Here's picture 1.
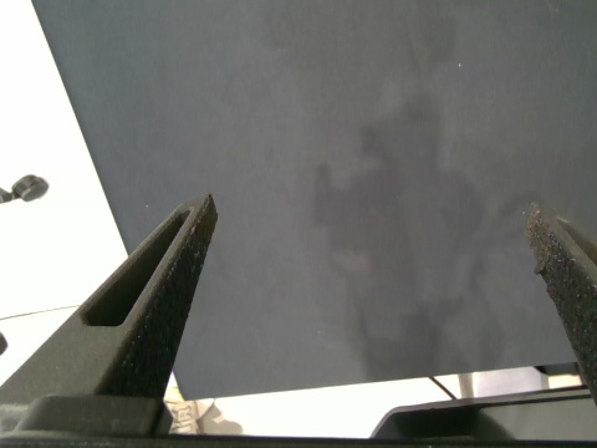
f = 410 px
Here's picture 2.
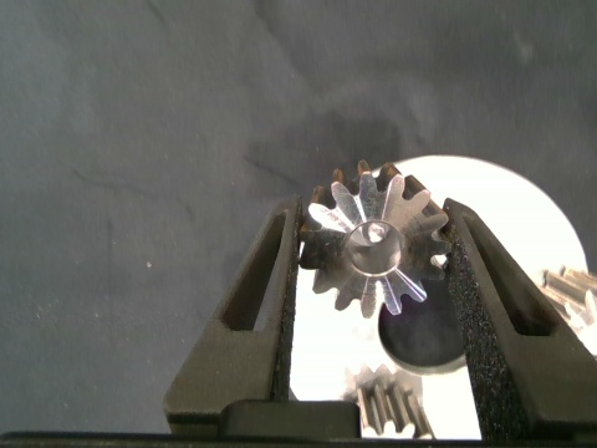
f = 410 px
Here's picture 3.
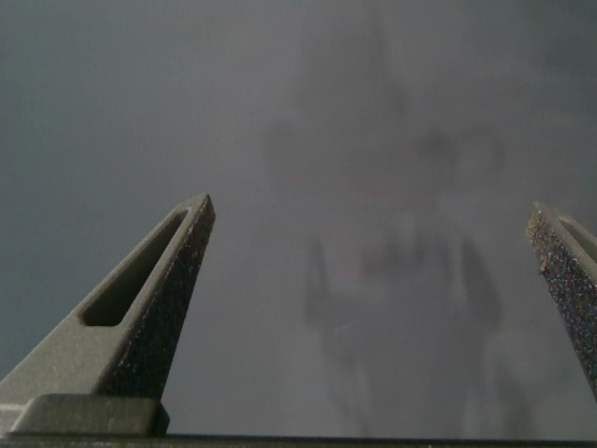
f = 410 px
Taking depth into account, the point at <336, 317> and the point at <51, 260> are 234 mm apart.
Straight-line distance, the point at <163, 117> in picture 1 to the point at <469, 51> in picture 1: 246 mm.
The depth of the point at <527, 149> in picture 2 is 163 mm.
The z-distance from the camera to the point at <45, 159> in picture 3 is 344 mm.
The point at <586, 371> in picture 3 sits 89 mm from the camera.
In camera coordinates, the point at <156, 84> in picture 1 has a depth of 340 mm.
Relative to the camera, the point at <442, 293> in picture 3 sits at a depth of 266 mm.
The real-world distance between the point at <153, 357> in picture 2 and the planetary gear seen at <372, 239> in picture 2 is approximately 123 mm.
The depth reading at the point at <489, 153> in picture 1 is 293 mm.
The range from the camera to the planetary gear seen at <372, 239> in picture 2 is 109 mm.
